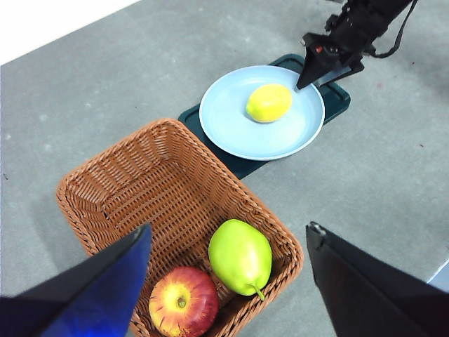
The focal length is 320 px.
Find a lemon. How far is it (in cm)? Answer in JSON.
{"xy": [270, 101], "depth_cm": 49.2}
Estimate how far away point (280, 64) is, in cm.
60.9
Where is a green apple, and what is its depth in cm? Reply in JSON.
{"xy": [239, 248], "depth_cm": 34.6}
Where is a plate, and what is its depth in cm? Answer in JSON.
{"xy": [228, 126], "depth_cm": 53.5}
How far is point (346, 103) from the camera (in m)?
0.542
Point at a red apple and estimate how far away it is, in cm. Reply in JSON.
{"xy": [183, 305], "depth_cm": 32.4}
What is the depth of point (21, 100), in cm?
60.6
